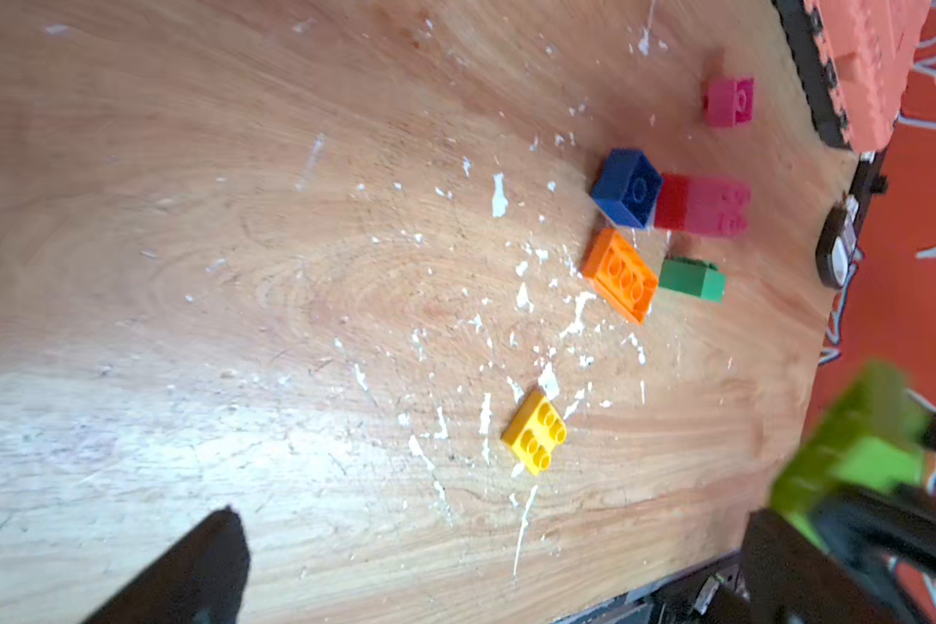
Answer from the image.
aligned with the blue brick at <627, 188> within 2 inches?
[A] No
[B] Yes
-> [A] No
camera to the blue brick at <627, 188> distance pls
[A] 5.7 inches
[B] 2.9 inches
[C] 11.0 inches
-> [C] 11.0 inches
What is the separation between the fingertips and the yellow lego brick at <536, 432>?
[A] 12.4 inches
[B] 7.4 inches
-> [B] 7.4 inches
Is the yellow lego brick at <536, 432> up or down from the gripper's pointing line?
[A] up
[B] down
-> [B] down
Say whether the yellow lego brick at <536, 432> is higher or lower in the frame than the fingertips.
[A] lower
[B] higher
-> [B] higher
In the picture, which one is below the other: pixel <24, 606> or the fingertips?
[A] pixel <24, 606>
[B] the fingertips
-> [A] pixel <24, 606>
